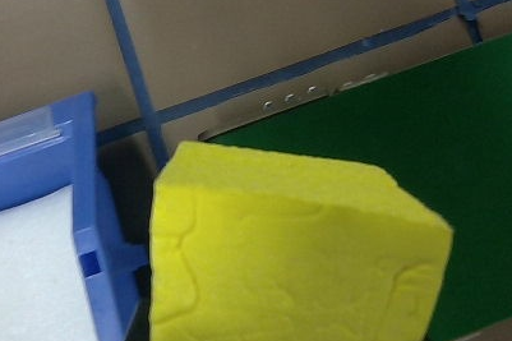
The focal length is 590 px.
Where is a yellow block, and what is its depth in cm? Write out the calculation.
Position in the image: (294, 295)
Opposite edges: (151, 281), (441, 285)
Apparent span = √((441 - 151)² + (285 - 281)²) = 290 px
Actual span ≈ 5.6 cm
Depth = focal length × actual span / apparent span = 590 × 5.6 / 290 = 11.4 cm
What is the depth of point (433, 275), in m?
0.114
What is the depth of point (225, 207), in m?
0.115
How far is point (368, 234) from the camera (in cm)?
11.3
